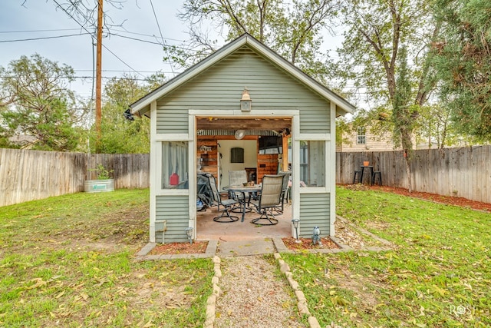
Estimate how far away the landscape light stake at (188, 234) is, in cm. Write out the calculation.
Edges: (190, 227), (190, 244)
Physical size ≈ 31.1 cm
Apparent size = 244 − 227 = 17 px
Focal length ≈ 230 px
Depth = focal length × physical size / apparent size = 230 × 31.1 / 17 = 420.8 cm
